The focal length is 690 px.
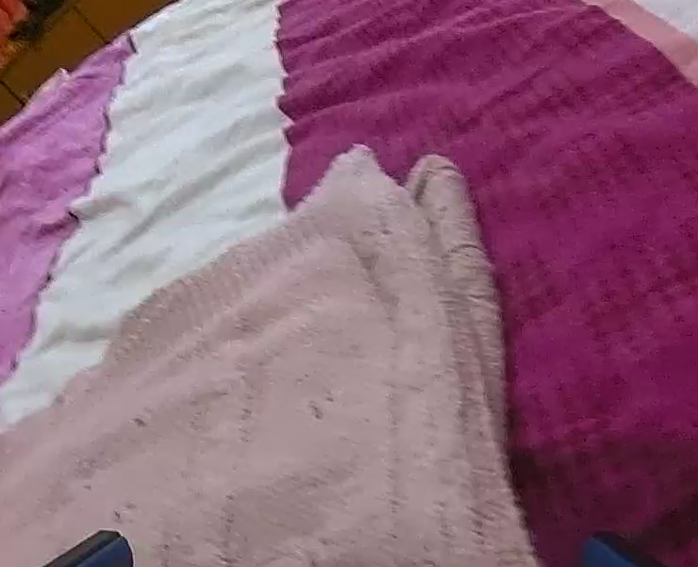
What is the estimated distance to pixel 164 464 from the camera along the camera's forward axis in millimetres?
229

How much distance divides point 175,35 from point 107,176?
329 millimetres

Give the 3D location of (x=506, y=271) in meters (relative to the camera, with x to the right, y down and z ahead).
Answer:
(0.050, -0.005, 0.223)

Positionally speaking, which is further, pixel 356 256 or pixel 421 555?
pixel 356 256

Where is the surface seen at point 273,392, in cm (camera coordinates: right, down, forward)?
(-2.4, 3.5, 22.3)

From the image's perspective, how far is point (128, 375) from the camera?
1.085ft

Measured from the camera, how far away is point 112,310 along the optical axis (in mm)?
431

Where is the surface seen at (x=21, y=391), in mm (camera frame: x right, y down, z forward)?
(-234, 71, 461)

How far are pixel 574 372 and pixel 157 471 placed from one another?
0.467 feet

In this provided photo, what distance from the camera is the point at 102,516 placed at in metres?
0.23

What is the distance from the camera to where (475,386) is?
6.77 inches

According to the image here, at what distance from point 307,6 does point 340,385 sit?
1.878 ft

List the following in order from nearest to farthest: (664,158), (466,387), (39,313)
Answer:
1. (466,387)
2. (664,158)
3. (39,313)

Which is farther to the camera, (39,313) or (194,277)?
(39,313)

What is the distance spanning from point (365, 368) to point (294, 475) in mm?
39

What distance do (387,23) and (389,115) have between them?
6.41 inches

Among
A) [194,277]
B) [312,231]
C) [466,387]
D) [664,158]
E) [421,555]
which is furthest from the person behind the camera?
[194,277]

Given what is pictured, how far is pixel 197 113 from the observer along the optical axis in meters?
0.69

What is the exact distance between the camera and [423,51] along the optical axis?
0.37 metres

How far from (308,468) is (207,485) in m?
0.04

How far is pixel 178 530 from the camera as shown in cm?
19.3

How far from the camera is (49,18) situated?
2250 mm

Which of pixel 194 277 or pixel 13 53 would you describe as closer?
pixel 194 277
